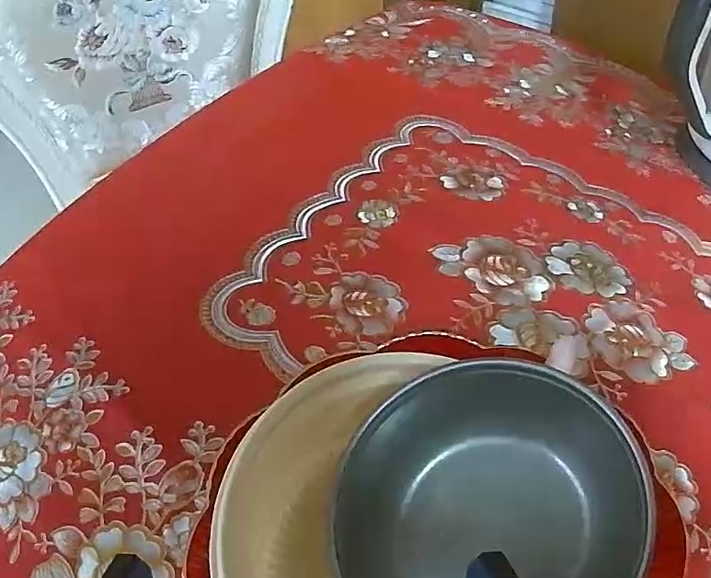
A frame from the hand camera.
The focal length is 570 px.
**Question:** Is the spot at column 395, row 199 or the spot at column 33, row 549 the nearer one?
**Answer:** That would be the spot at column 33, row 549.

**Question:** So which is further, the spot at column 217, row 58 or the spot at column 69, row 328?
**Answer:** the spot at column 217, row 58

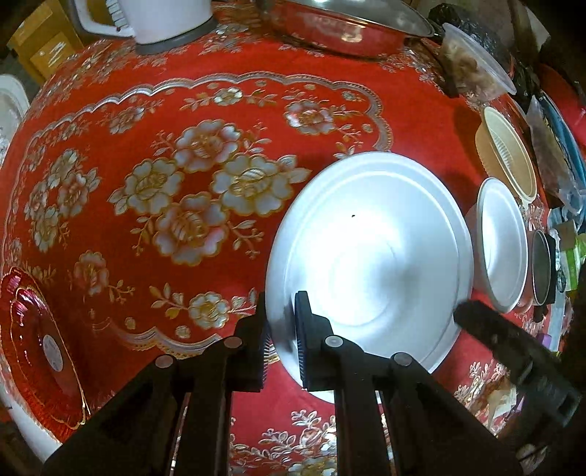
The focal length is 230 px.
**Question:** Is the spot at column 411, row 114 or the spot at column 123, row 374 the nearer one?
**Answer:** That would be the spot at column 123, row 374.

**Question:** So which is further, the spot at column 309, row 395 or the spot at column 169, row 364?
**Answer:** the spot at column 309, row 395

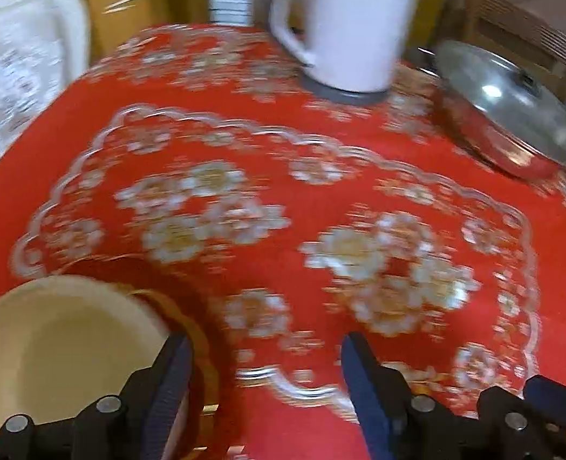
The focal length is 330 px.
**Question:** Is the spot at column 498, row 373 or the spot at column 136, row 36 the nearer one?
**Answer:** That would be the spot at column 498, row 373.

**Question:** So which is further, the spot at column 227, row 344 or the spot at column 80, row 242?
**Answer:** the spot at column 80, row 242

